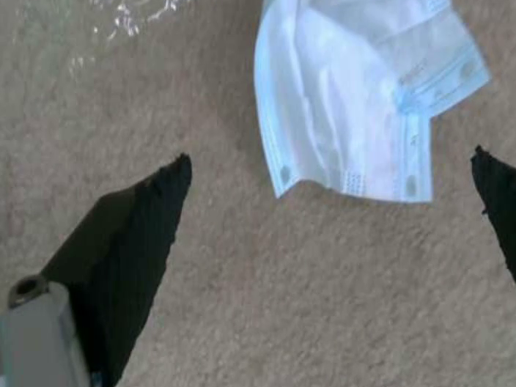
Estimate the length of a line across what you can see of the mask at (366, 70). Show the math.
Actual size: about 10.8 cm
Edges: (253, 78), (484, 62)
Size in the image = sqrt((484 - 253)^2 + (78 - 62)^2) = 232 px
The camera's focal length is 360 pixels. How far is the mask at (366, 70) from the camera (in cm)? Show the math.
Distance = focal length * actual size / size in the image = 360 * 10.8 / 232 = 16.8 cm
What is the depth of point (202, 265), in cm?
20.0
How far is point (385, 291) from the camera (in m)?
0.209
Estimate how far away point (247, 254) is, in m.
0.201
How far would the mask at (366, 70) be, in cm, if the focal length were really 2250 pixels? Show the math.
Distance = focal length * actual size / size in the image = 2250 * 10.8 / 232 = 104.7 cm
